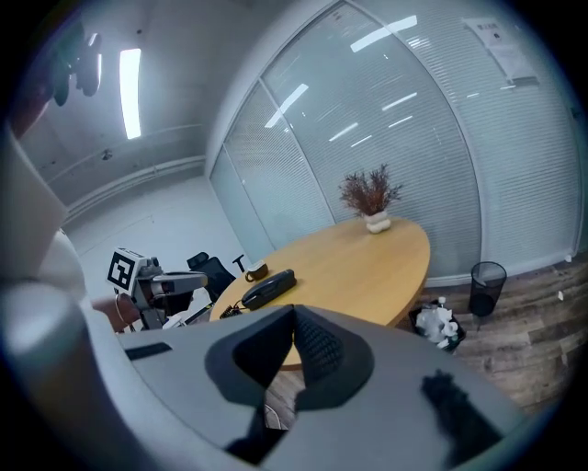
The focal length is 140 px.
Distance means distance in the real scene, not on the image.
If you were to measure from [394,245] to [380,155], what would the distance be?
705 mm

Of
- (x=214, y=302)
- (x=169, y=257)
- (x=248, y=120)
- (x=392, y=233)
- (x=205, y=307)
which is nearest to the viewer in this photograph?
(x=392, y=233)

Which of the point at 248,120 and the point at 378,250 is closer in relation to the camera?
the point at 378,250

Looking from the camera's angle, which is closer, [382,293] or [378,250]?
[382,293]

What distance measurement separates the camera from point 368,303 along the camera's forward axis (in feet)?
0.791

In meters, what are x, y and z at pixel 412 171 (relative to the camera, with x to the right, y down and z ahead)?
(0.728, -0.399, 0.663)

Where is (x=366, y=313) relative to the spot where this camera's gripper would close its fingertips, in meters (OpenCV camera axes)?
(0.138, 0.091, 0.116)

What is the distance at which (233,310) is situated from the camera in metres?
0.426

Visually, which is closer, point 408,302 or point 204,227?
point 408,302

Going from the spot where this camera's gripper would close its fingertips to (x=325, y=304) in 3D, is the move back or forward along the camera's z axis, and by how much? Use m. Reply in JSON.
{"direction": "forward", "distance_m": 0.193}

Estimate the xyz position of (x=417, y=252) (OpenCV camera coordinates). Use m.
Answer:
(0.318, 0.044, 0.293)

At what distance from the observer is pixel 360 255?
1.433 feet

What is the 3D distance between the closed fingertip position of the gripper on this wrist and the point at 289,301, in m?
0.298

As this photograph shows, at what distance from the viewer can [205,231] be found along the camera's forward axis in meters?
2.371

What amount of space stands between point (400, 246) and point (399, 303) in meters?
0.224

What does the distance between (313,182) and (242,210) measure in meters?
1.376

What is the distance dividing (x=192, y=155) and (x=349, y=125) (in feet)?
9.534

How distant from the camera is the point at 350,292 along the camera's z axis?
299 millimetres

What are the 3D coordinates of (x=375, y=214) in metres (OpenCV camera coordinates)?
(0.314, -0.083, 0.501)

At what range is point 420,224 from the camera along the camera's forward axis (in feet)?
2.463

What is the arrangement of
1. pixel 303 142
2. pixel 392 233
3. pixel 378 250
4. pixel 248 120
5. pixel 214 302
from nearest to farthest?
pixel 378 250
pixel 392 233
pixel 303 142
pixel 248 120
pixel 214 302

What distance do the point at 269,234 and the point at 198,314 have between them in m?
2.076

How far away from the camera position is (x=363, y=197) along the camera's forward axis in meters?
0.486

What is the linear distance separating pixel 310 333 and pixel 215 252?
2812mm

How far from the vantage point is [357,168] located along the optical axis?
2.879 feet

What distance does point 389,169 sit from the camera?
0.753m

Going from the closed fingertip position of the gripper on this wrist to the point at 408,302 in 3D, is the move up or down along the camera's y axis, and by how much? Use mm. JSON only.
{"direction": "down", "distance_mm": 65}
